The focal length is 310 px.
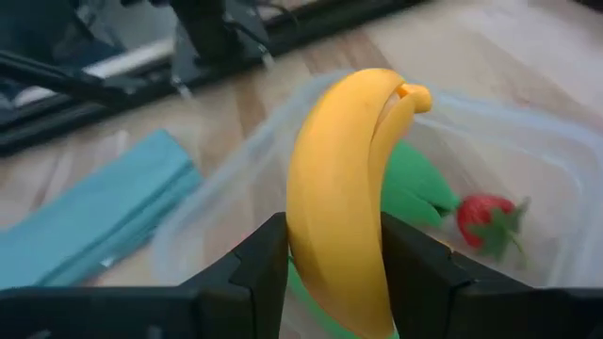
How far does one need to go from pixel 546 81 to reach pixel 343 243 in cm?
27.1

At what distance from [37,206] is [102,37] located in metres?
1.609

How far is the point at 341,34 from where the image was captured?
37.7 centimetres

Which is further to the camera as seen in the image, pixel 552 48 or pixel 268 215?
pixel 552 48

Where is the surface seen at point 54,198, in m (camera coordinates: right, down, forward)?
(-0.241, 0.026, 0.293)

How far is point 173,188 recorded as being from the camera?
9.96 inches

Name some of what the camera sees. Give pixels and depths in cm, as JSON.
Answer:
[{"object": "red strawberry", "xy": [487, 222], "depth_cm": 16.1}]

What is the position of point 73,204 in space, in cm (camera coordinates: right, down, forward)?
(-21.0, 3.1, 27.8)

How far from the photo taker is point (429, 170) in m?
0.182

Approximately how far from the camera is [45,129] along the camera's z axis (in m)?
0.381

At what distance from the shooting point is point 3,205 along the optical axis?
1.077 ft

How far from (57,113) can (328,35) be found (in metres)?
0.366

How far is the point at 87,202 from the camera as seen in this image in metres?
0.275

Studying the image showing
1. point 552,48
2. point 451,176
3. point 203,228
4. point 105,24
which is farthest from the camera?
point 105,24

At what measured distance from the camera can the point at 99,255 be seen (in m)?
0.235

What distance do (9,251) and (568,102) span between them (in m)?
0.469

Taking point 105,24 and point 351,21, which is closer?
point 351,21

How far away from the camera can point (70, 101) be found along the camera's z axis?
0.398 m
